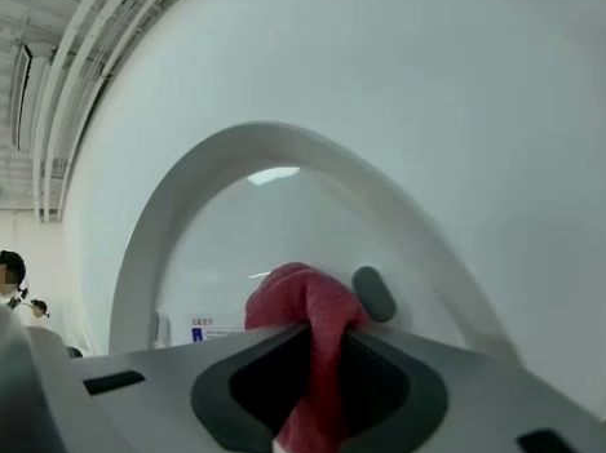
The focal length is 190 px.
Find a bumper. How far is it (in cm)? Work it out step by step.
Pixel: (372, 294)
Endpoints: (359, 269), (389, 321)
Size in the image = √((389 - 359)² + (321 - 269)²) = 60 px
True size ≈ 3.7 cm
Distance from the camera = focal length × true size / size in the image = 190 × 3.7 / 60 = 11.7 cm
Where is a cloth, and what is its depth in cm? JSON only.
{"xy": [309, 302], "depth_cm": 10.7}
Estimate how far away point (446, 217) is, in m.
0.12
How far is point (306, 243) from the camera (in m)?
0.15
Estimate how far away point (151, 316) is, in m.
0.18
